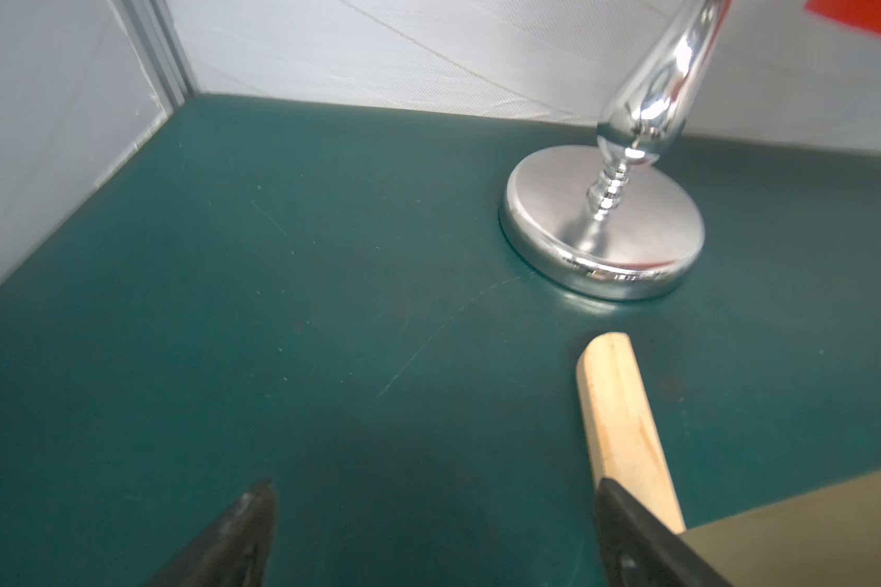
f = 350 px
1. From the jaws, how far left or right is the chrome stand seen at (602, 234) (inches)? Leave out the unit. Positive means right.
4.5
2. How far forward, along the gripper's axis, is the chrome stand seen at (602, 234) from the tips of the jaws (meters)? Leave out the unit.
0.172
